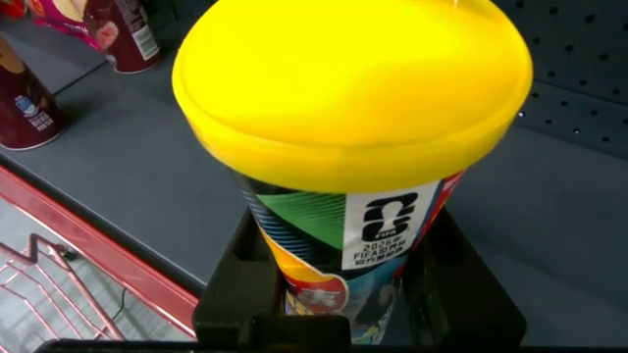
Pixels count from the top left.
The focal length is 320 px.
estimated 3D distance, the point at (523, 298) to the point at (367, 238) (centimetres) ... 23
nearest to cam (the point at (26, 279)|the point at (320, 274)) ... point at (320, 274)
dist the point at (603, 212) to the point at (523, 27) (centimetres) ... 17
